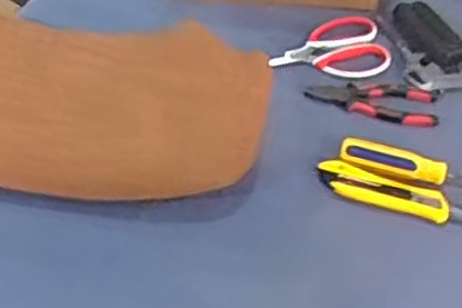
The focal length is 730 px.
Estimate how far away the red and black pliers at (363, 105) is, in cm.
84.8
